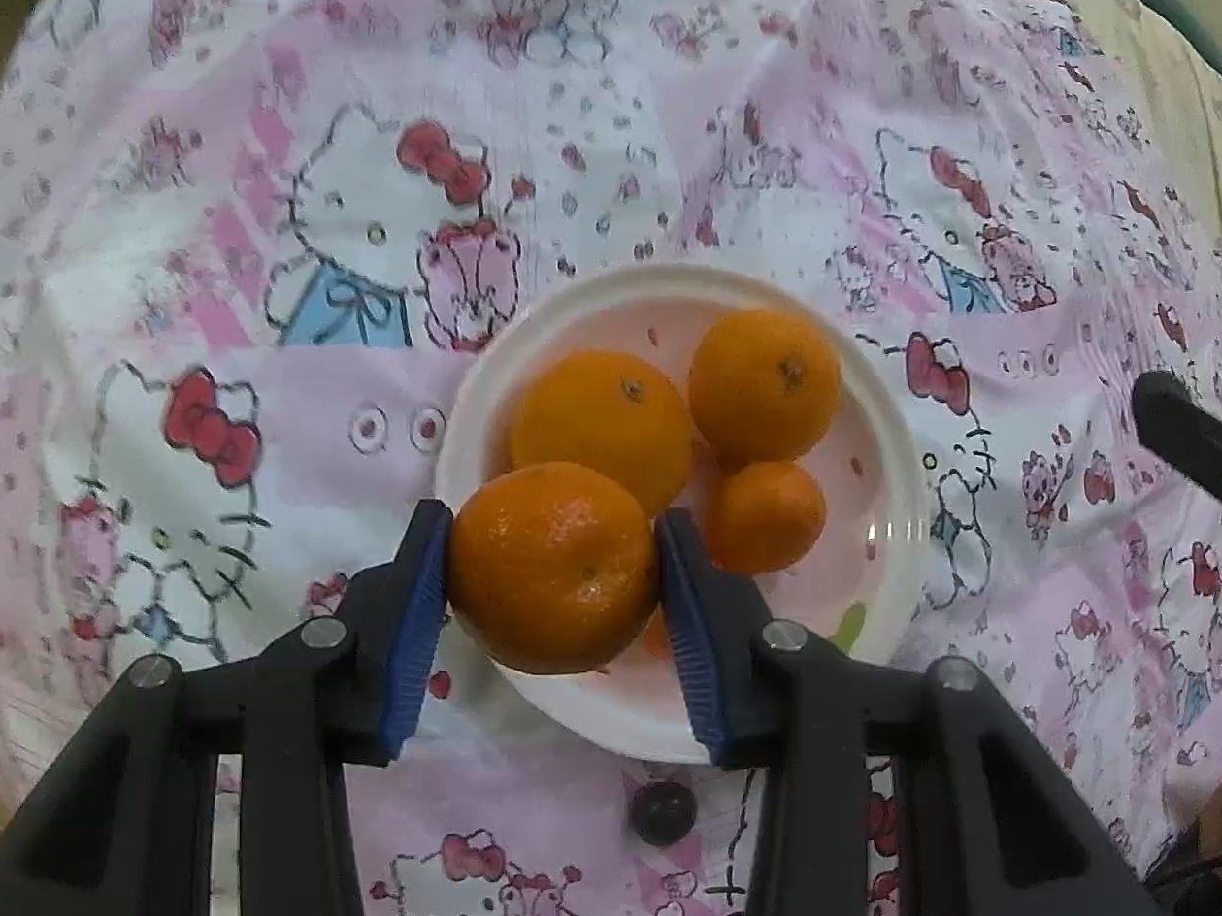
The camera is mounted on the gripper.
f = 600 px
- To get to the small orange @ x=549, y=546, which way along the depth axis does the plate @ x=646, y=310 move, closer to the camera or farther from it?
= closer
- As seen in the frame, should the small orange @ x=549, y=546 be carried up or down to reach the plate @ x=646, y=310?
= up
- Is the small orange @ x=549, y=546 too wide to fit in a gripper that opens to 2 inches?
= nope
